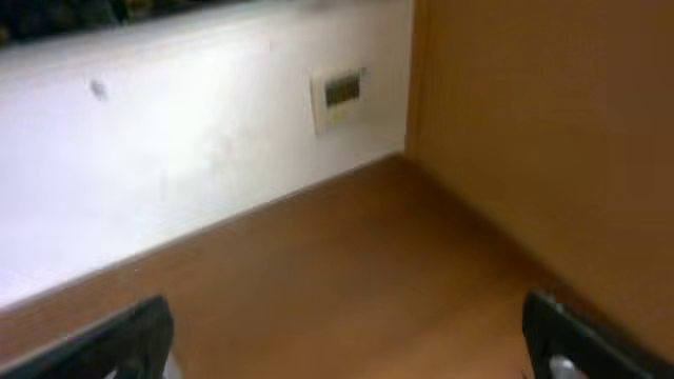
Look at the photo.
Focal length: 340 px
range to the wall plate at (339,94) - 72 centimetres.
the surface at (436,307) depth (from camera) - 56 centimetres.
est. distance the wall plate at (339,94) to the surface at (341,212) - 25 centimetres.
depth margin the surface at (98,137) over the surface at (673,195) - 11 centimetres.
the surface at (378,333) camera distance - 54 centimetres.
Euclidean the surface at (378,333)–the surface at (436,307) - 11 centimetres.
